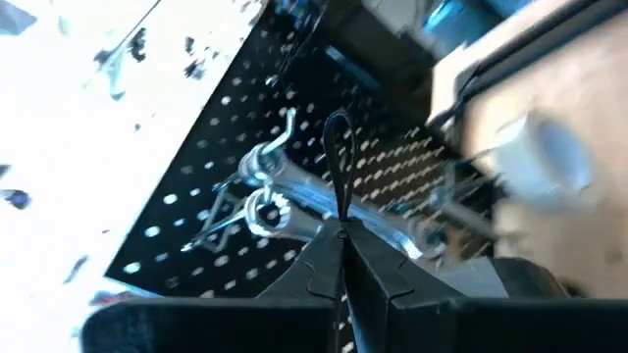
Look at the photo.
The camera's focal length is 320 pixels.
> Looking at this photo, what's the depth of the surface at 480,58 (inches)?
about 27.6in
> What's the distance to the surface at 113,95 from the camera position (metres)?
about 2.812m
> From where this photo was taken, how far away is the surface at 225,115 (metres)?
about 0.268m
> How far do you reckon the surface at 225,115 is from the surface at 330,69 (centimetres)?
about 10.0cm
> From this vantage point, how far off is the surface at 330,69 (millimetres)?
about 282mm
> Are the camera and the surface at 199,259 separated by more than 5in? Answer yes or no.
yes
